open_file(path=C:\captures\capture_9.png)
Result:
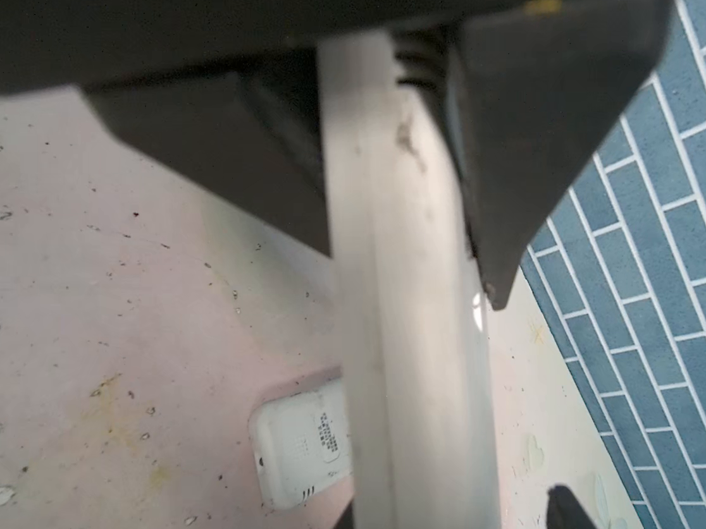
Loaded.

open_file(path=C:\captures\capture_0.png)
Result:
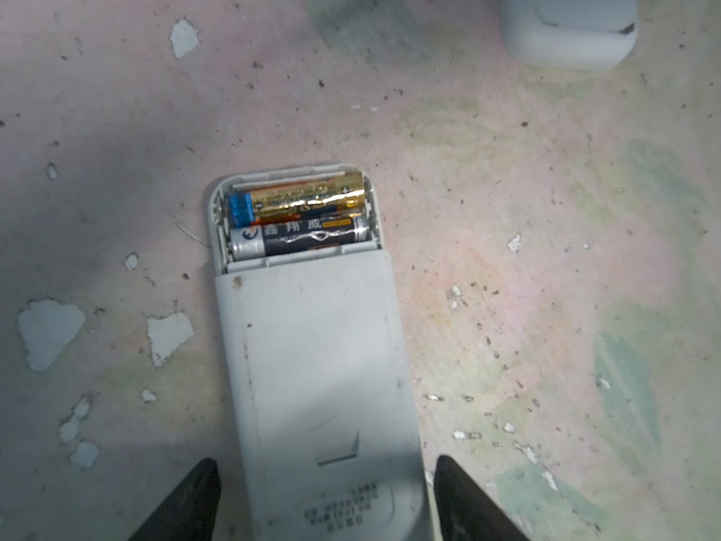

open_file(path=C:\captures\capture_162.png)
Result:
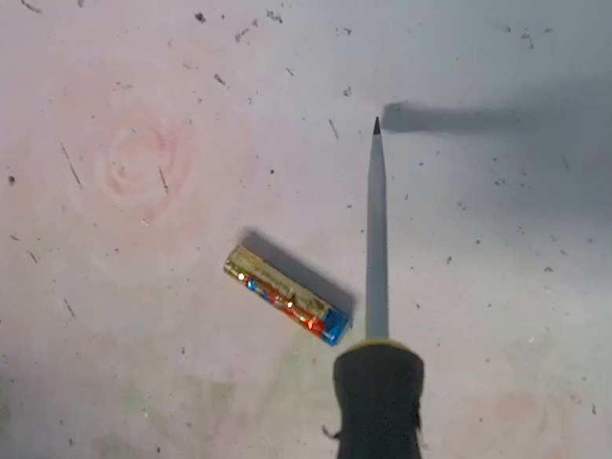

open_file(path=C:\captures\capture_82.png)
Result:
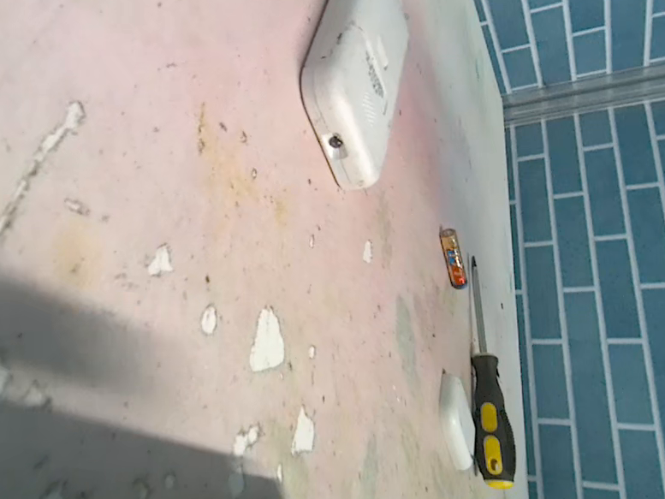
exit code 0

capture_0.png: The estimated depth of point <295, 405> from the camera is 83 millimeters.
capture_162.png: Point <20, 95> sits 212 millimeters from the camera.
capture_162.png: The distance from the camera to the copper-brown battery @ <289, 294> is 173 millimeters.
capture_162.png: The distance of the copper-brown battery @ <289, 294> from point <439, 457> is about 66 millimeters.
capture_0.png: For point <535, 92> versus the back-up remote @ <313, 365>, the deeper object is point <535, 92>.
